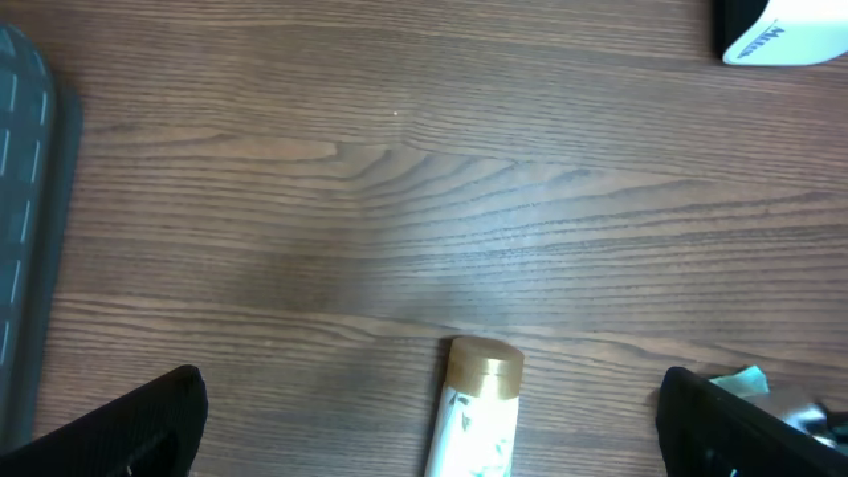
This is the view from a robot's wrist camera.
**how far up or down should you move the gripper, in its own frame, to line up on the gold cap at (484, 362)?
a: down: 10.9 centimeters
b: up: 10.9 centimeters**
a: down: 10.9 centimeters

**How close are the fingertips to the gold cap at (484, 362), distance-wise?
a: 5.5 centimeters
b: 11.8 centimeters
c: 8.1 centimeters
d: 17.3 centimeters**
d: 17.3 centimeters

